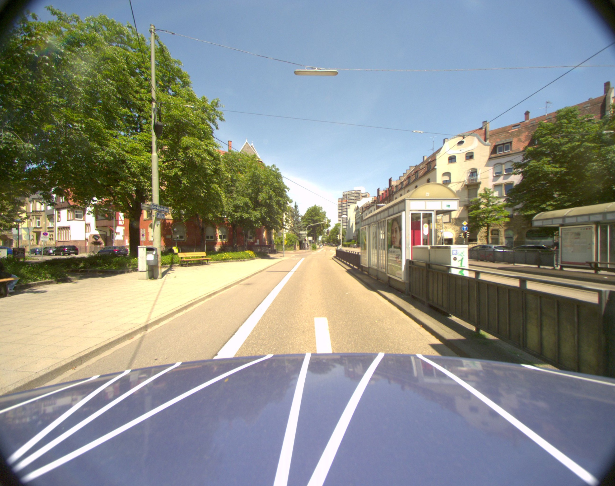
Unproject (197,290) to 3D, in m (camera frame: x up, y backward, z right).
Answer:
(-1.56, -7.51, -3.88)

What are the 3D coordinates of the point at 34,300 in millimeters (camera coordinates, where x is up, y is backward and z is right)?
(-1455, -5711, -7261)

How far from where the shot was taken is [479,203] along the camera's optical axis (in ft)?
107

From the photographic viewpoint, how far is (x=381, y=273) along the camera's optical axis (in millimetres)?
7670

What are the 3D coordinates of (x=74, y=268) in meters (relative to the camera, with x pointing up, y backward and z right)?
(-1.26, -11.64, -12.65)

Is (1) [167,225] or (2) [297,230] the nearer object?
(1) [167,225]

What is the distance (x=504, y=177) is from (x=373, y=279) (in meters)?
39.1

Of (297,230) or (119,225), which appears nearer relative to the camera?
(119,225)

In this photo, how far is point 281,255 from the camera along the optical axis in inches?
1218

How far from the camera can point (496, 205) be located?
34.1 m

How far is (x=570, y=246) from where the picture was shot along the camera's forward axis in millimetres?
10043

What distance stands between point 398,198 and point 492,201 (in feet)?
85.7

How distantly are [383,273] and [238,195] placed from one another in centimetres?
1853

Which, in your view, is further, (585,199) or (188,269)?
(585,199)

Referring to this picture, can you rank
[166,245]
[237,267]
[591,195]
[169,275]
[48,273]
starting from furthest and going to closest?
[166,245], [591,195], [237,267], [169,275], [48,273]

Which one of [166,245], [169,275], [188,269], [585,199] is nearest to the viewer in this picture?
[169,275]

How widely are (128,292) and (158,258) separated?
6.80ft

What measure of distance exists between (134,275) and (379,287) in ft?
36.3

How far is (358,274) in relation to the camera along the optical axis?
36.4 ft

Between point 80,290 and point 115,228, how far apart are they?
45909 millimetres

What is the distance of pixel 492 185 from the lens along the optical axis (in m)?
34.5

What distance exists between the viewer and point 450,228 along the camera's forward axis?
37.9 meters

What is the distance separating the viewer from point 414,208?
5.56 m
